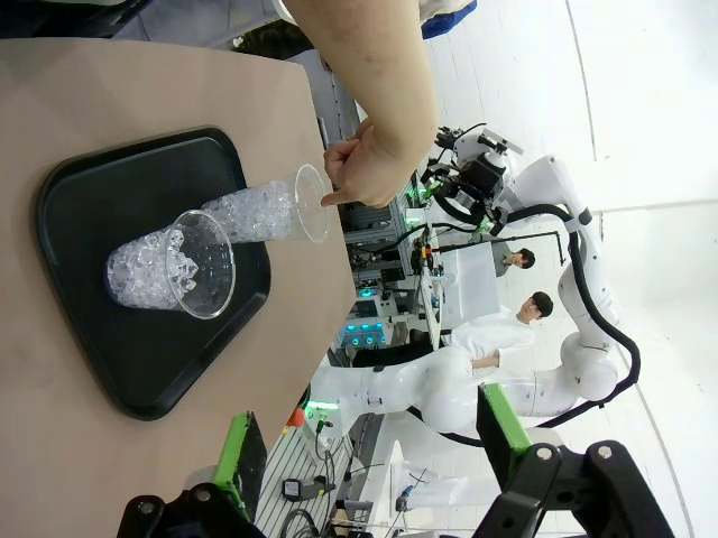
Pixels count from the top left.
By my estimate, the point at [654, 379] is 2973 mm from the camera.
From the lens, the point at [662, 377] is about 2954 mm away.
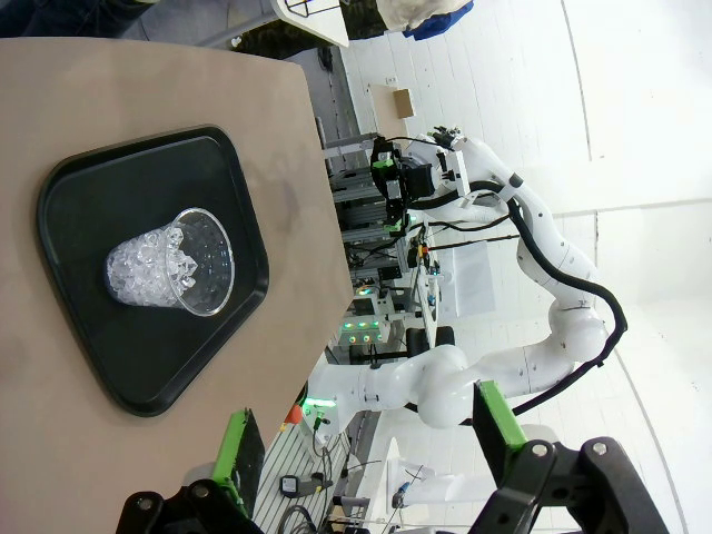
By my estimate, the point at [362, 63] is 3842 mm from the camera.
From the lens, the point at [523, 498] is about 93 mm away.
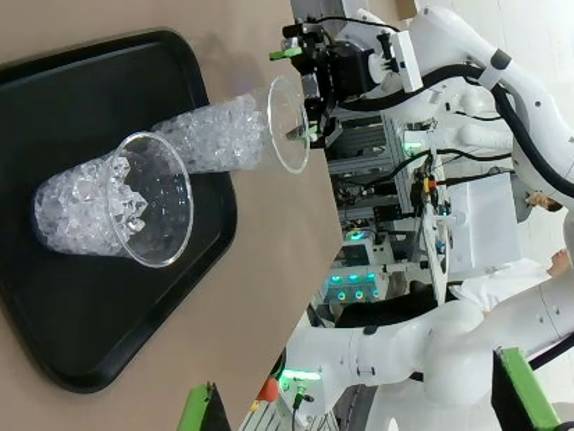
By my estimate, the point at [154, 232] is 378 mm from the camera.
From the lens, the point at [127, 9] is about 477 mm away.
